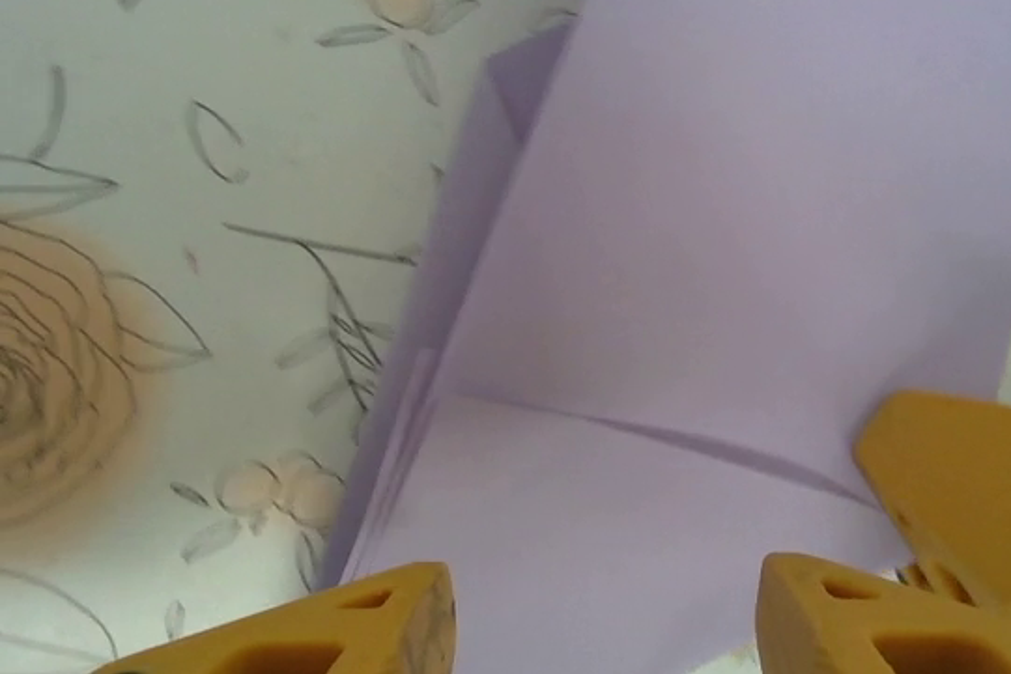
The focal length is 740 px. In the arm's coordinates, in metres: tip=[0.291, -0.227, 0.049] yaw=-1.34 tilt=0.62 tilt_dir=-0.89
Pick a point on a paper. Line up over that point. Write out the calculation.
Paper: pixel (604, 551)
Spot straight below the gripper: (490, 497)
Gap right in the picture ≈ 0.018 m
Gap up in the picture ≈ -0.012 m
Picture right, in the arm's axes = (cos(yaw), sin(yaw)) = (cos(-1.34), sin(-1.34)) = (0.229, -0.973)
Picture up, in the arm's axes = (-sin(yaw), cos(yaw)) = (0.973, 0.229)
Move = gap right × picture right + gap up × picture up = 0.018 × (0.229, -0.973) + (-0.012) × (0.973, 0.229) = (-0.008, -0.020) m
Target = tip + move = (0.291, -0.227) + (-0.008, -0.020) = (0.283, -0.247) m
Length of the move = √((-0.008)² + (-0.020)²) = 0.022 m
Lined up already (within 0.02 m)? 0.022 ≥ 0.02, so no
